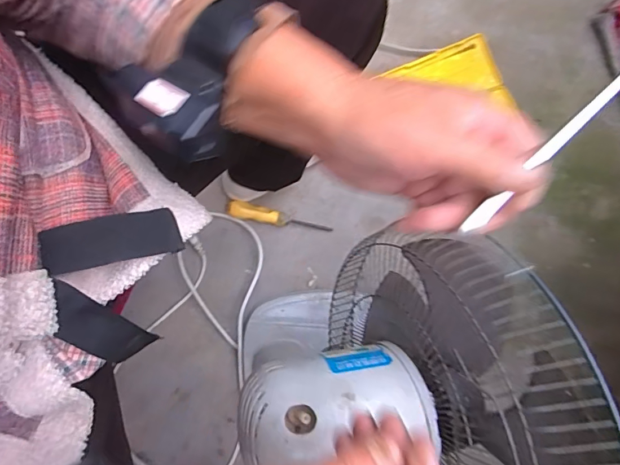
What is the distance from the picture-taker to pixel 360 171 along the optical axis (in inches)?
9.65

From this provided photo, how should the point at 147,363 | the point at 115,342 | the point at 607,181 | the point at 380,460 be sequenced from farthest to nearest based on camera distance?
the point at 607,181 > the point at 147,363 > the point at 115,342 > the point at 380,460

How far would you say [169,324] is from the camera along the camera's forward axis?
68.8 centimetres

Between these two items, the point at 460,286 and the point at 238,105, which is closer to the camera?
the point at 238,105

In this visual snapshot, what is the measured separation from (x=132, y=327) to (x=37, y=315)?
0.325 feet

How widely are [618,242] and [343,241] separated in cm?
47.7

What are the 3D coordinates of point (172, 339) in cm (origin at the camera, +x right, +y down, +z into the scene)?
(-22.4, 17.4, 68.5)

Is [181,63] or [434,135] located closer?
[434,135]

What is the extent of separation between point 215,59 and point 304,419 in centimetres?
26.7

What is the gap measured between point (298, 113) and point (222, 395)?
0.572 m

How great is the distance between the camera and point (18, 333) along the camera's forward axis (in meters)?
0.204

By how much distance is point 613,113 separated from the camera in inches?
33.18

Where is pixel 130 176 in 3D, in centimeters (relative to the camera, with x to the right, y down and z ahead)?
(-13.1, -4.0, 30.0)

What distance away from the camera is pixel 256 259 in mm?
725

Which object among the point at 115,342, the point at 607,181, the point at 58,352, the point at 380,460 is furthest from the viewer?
the point at 607,181

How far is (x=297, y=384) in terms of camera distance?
339mm

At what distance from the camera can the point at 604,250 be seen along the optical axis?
78.7 centimetres

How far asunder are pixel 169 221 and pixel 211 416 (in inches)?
19.25

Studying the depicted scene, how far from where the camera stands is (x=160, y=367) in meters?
0.686

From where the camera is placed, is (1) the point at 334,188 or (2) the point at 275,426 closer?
(2) the point at 275,426

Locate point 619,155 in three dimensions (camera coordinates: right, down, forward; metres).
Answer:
(0.554, -0.140, 0.816)

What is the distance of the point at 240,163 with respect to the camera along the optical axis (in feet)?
2.157

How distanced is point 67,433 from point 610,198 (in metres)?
0.888
